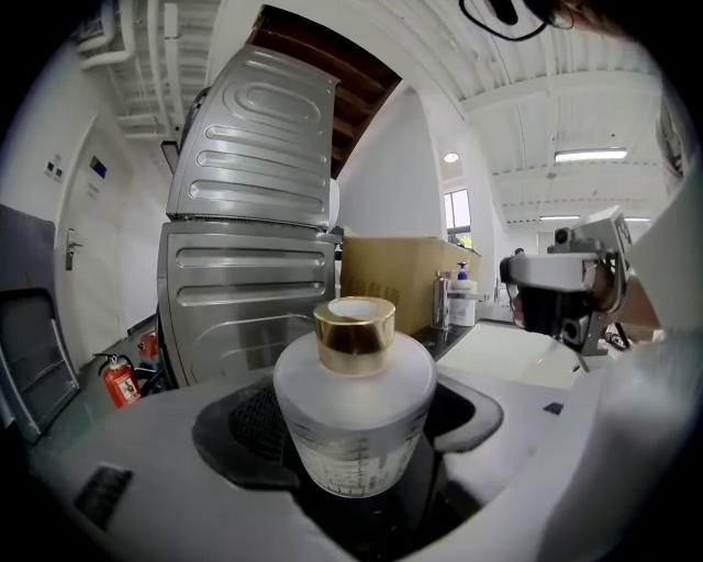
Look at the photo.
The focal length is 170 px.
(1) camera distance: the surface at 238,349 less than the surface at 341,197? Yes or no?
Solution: Yes
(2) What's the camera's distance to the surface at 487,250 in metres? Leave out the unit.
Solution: 1.39
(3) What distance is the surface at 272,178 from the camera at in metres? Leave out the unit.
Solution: 0.41
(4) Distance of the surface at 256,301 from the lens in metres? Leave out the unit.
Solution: 0.41
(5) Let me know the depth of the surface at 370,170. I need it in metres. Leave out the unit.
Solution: 1.42
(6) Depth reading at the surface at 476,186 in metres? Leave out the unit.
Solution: 1.38
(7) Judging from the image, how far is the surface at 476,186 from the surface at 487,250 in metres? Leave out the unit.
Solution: 0.72
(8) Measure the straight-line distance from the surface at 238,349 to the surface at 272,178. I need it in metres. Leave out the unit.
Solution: 0.49
